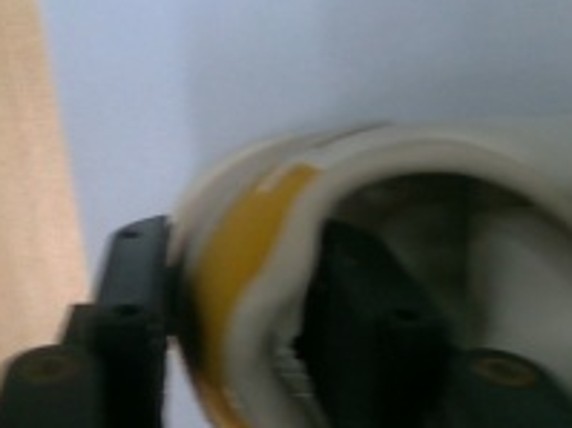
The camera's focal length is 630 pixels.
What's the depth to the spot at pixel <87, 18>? 132 mm
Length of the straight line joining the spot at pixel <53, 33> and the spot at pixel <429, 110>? 83 mm
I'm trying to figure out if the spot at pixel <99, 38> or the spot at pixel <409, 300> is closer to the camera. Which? the spot at pixel <409, 300>
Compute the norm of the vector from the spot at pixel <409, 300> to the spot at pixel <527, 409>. 19 mm
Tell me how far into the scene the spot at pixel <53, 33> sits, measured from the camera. 132 mm
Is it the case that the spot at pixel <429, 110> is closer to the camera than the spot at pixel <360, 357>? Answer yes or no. no
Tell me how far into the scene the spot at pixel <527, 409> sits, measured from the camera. 68 mm
